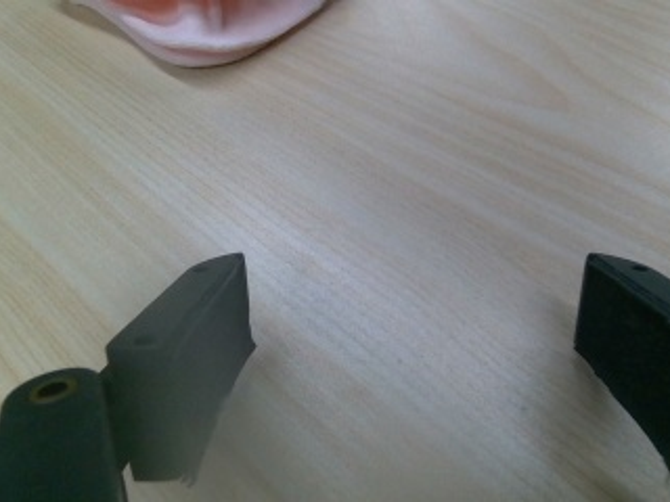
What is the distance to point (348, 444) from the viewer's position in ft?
0.320

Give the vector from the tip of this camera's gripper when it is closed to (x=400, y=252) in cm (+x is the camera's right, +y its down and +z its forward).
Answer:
(-0.1, -0.6, 0.6)

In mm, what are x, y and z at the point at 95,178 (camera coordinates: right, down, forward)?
(-70, -21, 141)

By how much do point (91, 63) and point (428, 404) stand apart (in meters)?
0.160

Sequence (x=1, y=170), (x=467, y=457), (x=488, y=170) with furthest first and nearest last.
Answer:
(x=1, y=170), (x=488, y=170), (x=467, y=457)

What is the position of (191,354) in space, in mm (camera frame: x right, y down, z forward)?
(-21, 15, 69)

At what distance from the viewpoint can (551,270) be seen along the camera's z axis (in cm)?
11.0

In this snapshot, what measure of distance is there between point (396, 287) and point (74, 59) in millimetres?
143

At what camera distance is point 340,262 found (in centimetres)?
11.8

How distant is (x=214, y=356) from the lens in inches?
3.02

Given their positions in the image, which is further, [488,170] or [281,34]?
[281,34]

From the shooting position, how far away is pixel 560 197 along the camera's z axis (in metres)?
0.120

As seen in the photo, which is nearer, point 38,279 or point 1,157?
point 38,279

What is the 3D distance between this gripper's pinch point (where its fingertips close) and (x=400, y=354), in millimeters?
19

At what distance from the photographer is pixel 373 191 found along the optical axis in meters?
0.127

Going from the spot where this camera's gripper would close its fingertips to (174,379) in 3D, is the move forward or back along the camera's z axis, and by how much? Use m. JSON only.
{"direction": "back", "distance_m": 0.047}

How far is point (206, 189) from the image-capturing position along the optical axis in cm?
13.4

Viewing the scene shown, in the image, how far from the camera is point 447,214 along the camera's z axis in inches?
4.77

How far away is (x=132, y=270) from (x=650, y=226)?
137 mm

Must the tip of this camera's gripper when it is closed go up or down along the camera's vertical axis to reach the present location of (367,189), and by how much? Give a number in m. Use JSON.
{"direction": "up", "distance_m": 0.024}

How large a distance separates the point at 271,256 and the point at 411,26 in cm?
9.9

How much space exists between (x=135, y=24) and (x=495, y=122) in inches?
4.91

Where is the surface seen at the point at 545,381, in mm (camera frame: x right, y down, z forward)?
(47, 29, 98)

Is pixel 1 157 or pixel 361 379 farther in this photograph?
pixel 1 157

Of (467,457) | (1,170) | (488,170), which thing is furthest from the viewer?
(1,170)

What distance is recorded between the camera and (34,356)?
0.116 m
